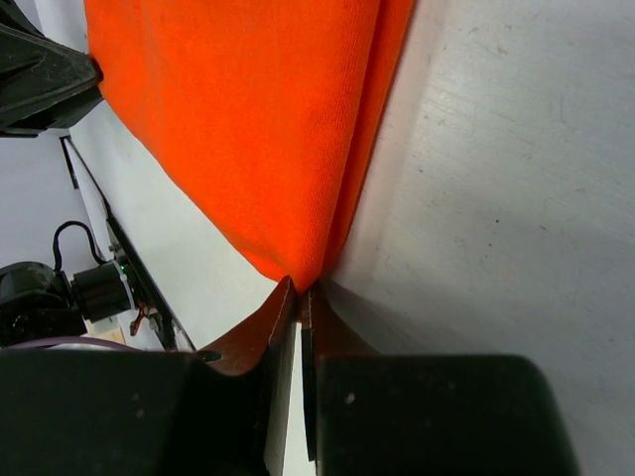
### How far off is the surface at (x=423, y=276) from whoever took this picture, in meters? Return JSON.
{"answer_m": 0.105}

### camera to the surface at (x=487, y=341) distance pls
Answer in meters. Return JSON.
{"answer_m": 0.094}

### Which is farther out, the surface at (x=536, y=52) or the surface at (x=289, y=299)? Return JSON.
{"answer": "surface at (x=289, y=299)"}

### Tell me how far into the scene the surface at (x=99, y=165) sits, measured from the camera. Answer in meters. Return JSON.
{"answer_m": 0.462}

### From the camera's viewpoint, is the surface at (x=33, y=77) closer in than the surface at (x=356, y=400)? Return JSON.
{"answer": false}

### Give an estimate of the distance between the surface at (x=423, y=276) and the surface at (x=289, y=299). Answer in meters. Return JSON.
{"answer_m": 0.042}

